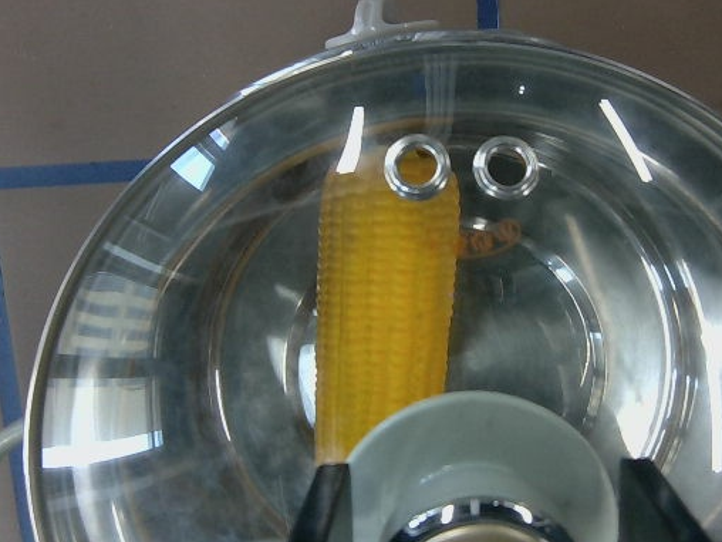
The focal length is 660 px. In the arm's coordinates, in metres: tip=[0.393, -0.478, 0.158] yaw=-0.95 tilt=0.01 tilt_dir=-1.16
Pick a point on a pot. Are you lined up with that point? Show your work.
Pot: pixel (653, 290)
Where the gripper would land: (483, 490)
Gap right in the picture ~ 0.071 m
Gap up in the picture ~ 0.033 m
Picture right, in the arm's axes = (cos(yaw), sin(yaw)) = (cos(-0.95), sin(-0.95)) = (0.582, -0.813)
Picture up, in the arm's axes = (-sin(yaw), cos(yaw)) = (0.813, 0.582)
Move = gap right * picture right + gap up * picture up = 0.071 * (0.582, -0.813) + 0.033 * (0.813, 0.582) = (0.068, -0.039) m
New position = tip + move = (0.393, -0.478) + (0.068, -0.039) = (0.461, -0.517) m
Distance to move = sqrt(0.068**2 + (-0.039)**2) = 0.078 m
Lined up (within 0.02 m)? 0.078 >= 0.02, so no
